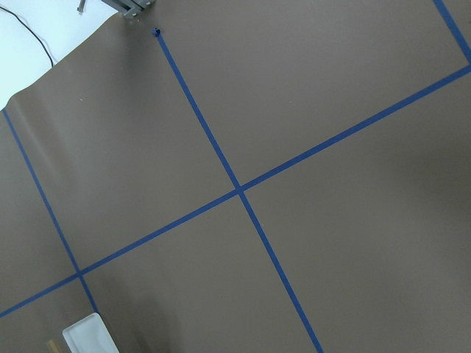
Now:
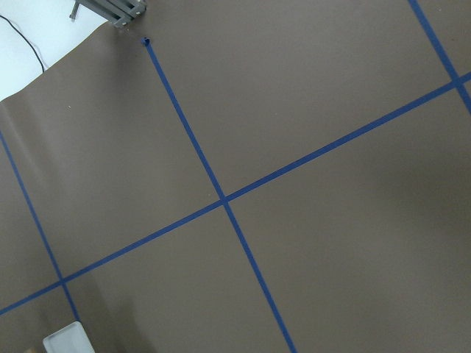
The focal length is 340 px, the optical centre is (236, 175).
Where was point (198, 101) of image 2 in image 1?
[211, 91]
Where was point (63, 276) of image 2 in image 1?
[80, 268]
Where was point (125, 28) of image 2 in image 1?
[135, 19]
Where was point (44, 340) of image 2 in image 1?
[63, 331]
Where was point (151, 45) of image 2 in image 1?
[162, 35]
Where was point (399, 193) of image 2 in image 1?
[416, 178]
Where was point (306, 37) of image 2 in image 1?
[320, 23]
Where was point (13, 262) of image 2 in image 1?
[30, 256]
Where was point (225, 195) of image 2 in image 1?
[240, 184]
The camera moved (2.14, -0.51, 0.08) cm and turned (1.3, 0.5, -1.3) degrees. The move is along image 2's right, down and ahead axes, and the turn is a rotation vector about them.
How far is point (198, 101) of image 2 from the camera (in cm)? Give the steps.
Match in image 1: (211, 91)
Lens distortion: small
Without the rotation = (211, 91) rotated by (-1.3, -0.5, 1.3) degrees = (210, 99)
Shift in x = 210 - 198 = 12 px
Pixels from centre = 210 - 236 = -26 px
Depth = (focal length * move right - pixels from centre * move ahead) / shift = (340 * 2.14 - (-26) * 0.08) / 12 = (727.6 - (-2.08)) / 12 = 729.68 / 12 = 60.8 cm
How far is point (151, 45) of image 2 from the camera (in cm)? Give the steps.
Match in image 1: (162, 35)
Lens distortion: small
Without the rotation = (162, 35) rotated by (-1.3, -0.5, 1.3) degrees = (163, 42)
Shift in x = 163 - 151 = 12 px
Pixels from centre = 163 - 236 = -73 px
Depth = (focal length * move right - pixels from centre * move ahead) / shift = (340 * 2.14 - (-73) * 0.08) / 12 = (727.6 - (-5.84)) / 12 = 733.44 / 12 = 61.1 cm
